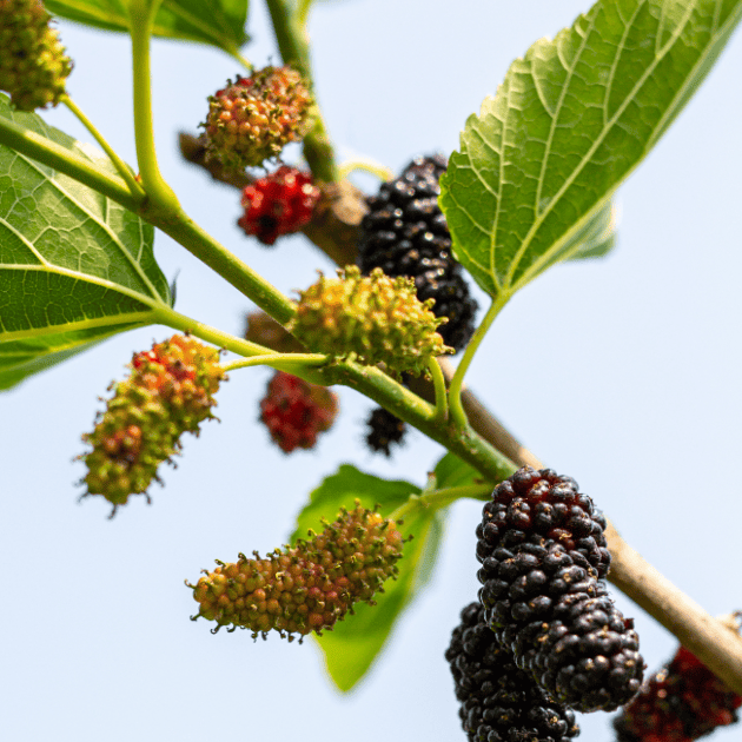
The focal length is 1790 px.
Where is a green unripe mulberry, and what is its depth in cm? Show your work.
Location: (303, 578)
Edge pixels: (198, 615), (403, 543)
Apparent size = √((403 - 198)² + (615 - 543)²) = 217 px
Physical size ≈ 2.1 cm
Depth = focal length × physical size / apparent size = 1790 × 2.1 / 217 = 17.3 cm
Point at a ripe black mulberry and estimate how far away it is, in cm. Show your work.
Location: (556, 591)
Edge pixels: (514, 474), (600, 708)
Apparent size = √((600 - 514)² + (708 - 474)²) = 249 px
Physical size ≈ 2.4 cm
Depth = focal length × physical size / apparent size = 1790 × 2.4 / 249 = 17.3 cm
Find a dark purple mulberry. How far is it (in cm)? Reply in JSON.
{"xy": [514, 735], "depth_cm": 18.4}
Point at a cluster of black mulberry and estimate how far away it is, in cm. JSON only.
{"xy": [540, 649], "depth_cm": 16.9}
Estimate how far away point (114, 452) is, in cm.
15.2
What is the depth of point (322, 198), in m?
0.230
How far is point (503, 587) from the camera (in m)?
0.174
